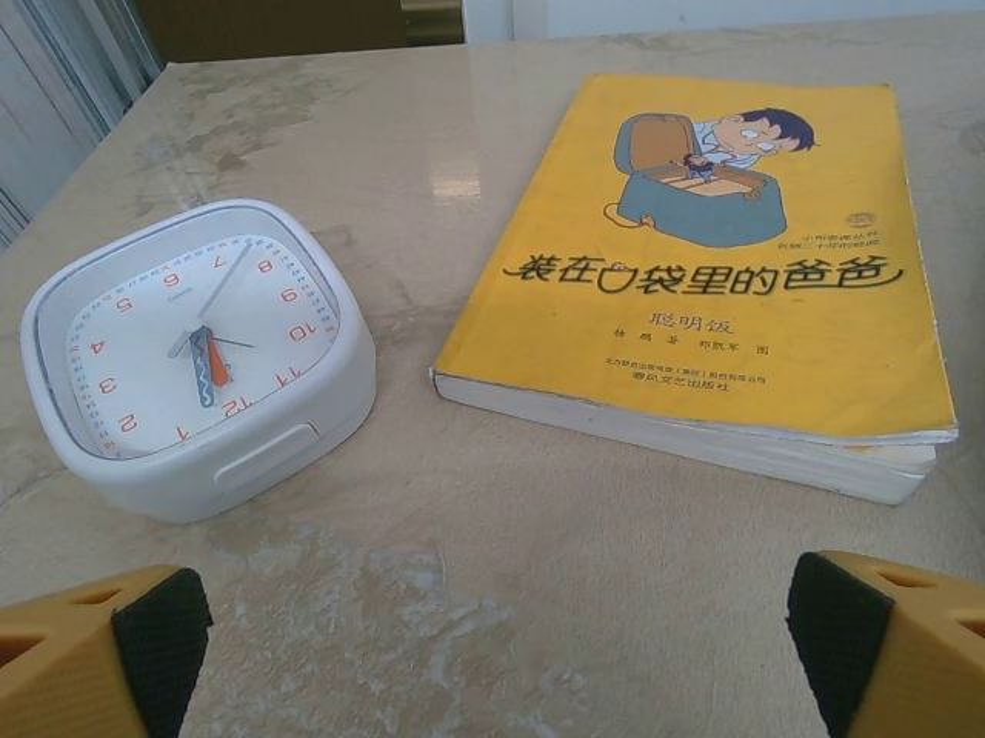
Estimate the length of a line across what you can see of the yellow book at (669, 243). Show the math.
True span ≈ 14.7 cm
Edge pixels: (516, 208), (932, 305)
Span in pixels = √((932 - 516)² + (305 - 208)²) = 427 px
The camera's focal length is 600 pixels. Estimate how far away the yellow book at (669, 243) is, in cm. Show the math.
Depth = focal length · true span / span in pixels = 600 · 14.7 / 427 = 20.7 cm
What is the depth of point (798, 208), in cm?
22.5
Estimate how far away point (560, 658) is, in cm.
14.9
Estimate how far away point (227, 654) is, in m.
0.157
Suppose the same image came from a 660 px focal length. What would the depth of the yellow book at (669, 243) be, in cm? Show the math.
Depth = focal length · true span / span in pixels = 660 · 14.7 / 427 = 22.7 cm
